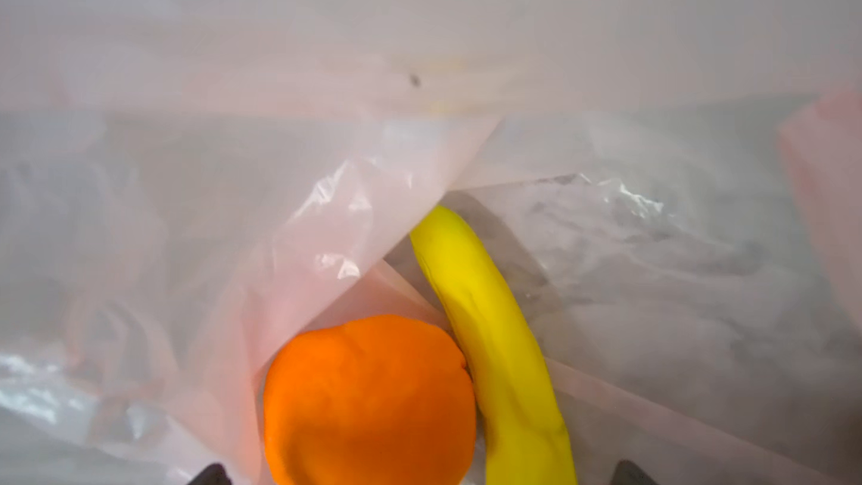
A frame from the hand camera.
On a mirror-reversed display of this view, which side of the yellow banana @ column 507, row 384 would the orange tangerine @ column 372, row 415 show up on, right or left?
right
If the arm picks up objects in order from the left of the image to the right, which does it grab first, the orange tangerine @ column 372, row 415 or the yellow banana @ column 507, row 384?
the orange tangerine
